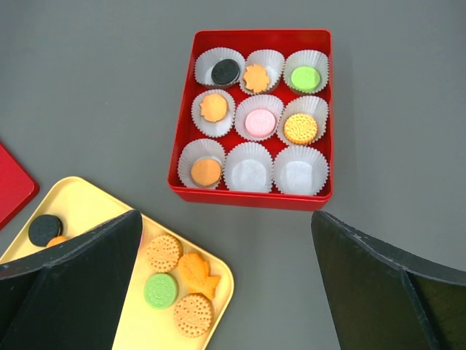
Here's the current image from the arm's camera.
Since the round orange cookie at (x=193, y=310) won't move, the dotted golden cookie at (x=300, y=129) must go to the left in the image to meet it.
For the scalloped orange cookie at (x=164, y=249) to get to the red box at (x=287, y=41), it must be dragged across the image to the right.
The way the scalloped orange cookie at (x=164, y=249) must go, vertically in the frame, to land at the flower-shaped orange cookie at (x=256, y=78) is up.
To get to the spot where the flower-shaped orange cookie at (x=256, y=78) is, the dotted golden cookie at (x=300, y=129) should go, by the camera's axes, 2 inches to the left, 3 inches up and 1 inch forward.
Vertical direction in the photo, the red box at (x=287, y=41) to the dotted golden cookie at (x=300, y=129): down.
